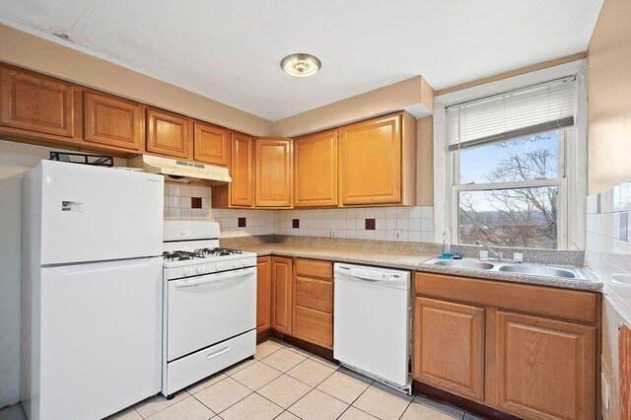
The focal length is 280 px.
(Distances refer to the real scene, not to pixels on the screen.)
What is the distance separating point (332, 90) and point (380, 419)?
2458 mm

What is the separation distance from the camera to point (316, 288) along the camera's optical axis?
8.03 ft

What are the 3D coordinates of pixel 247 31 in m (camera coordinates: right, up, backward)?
(-0.40, 1.07, -1.68)

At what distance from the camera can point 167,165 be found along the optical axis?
7.29 ft

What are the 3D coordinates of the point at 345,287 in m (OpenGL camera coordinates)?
(0.24, -0.61, -2.22)

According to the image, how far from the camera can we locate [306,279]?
8.27ft

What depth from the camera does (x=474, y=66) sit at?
2.04 metres

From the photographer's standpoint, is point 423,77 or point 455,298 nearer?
point 455,298

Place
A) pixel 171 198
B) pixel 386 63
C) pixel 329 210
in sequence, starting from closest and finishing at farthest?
pixel 386 63, pixel 171 198, pixel 329 210

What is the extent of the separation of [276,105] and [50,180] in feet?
6.23

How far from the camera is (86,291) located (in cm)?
158

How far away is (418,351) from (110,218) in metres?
2.14

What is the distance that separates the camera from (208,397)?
1.89 m

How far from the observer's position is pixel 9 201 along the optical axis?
182 centimetres

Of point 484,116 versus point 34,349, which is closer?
point 34,349

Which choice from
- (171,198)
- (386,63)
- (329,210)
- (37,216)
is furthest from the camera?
(329,210)

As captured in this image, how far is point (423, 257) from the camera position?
2.27 meters

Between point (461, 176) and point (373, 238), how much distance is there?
0.98 metres

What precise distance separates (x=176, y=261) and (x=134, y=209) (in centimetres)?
44

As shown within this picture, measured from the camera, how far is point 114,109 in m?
2.04

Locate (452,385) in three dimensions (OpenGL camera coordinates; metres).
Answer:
(0.86, -1.11, -1.77)

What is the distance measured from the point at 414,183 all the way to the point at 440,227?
1.45ft

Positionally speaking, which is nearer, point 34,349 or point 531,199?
point 34,349
